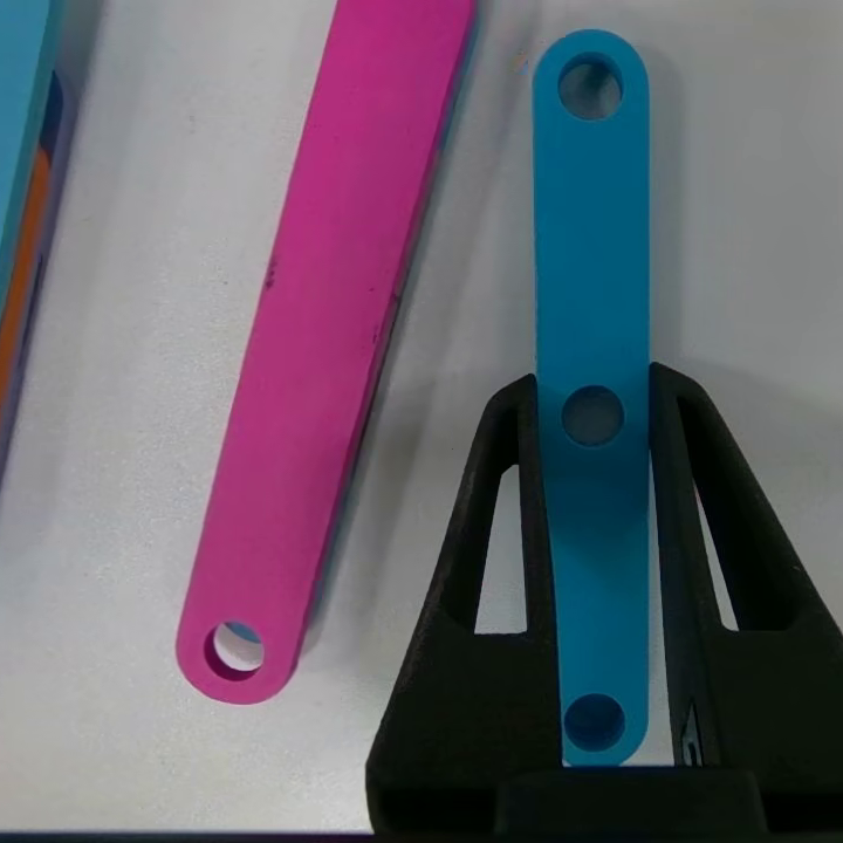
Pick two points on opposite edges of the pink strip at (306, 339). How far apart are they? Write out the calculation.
Actual span ≈ 2.0 cm
Endpoints: (253, 325), (383, 360)
Span in pixels = √((383 - 253)² + (360 - 325)²) = 135 px
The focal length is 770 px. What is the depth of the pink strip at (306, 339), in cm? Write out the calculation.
Distance = focal length × actual span / span in pixels = 770 × 2.0 / 135 = 11.4 cm
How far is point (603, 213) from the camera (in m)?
0.116
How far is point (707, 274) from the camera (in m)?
0.126
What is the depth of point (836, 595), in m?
0.130
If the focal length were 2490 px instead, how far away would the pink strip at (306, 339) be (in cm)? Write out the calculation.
Distance = focal length × actual span / span in pixels = 2490 × 2.0 / 135 = 36.9 cm
